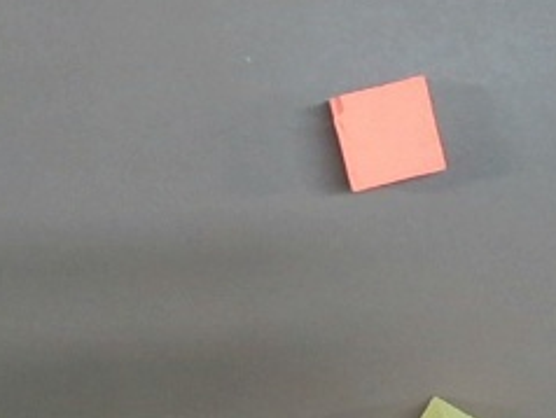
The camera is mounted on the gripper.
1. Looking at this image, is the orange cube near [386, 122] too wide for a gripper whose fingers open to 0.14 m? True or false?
False
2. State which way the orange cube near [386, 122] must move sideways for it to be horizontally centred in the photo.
left
